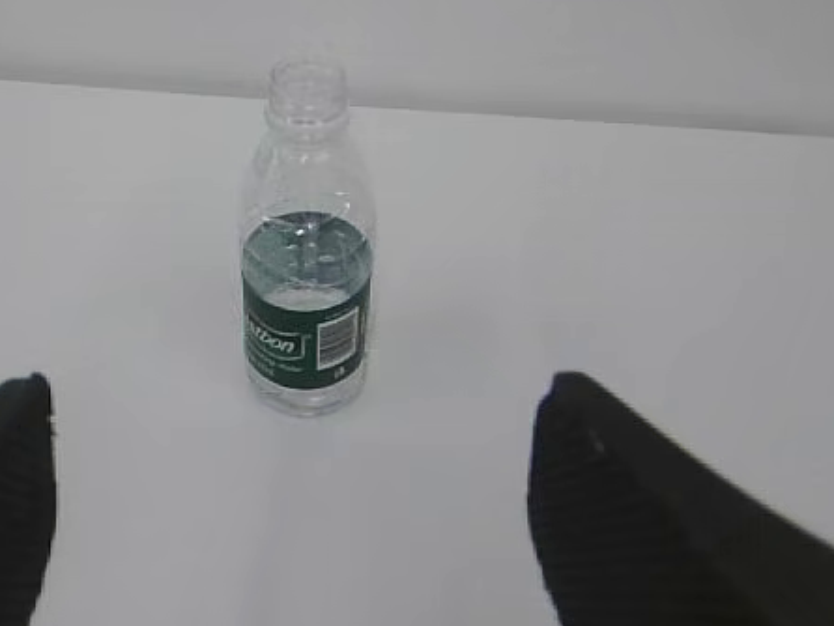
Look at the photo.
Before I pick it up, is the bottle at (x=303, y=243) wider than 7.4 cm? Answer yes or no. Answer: no
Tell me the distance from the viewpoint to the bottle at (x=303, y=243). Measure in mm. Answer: Estimated at 368 mm.
